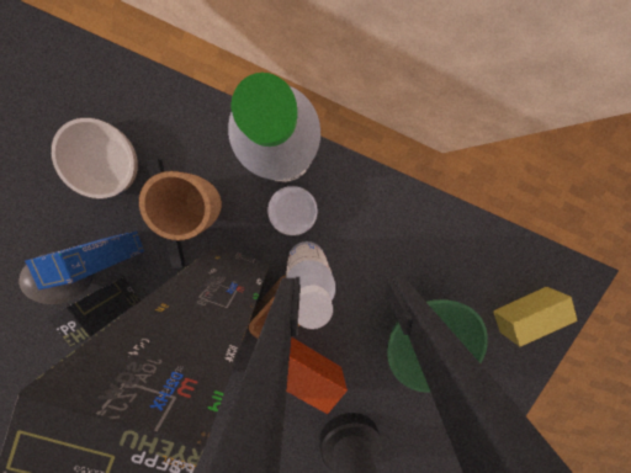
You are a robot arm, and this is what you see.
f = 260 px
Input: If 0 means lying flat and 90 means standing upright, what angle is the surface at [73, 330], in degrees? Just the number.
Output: 0
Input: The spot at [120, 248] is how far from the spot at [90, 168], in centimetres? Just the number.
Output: 9.9
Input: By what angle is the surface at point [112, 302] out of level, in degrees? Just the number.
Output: 90
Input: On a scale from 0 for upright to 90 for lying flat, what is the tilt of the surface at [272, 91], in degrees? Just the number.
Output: 90
